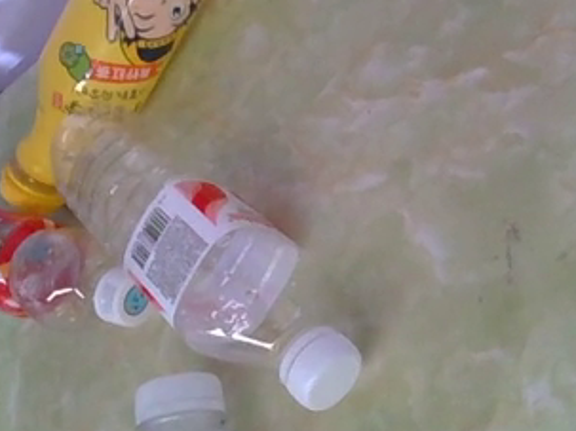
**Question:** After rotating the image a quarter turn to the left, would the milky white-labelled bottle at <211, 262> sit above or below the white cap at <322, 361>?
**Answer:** Below

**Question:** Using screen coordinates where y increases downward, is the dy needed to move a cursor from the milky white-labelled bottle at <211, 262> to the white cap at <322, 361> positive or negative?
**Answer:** Positive

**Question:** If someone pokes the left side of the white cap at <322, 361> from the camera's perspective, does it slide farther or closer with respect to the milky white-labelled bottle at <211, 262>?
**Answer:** Farther

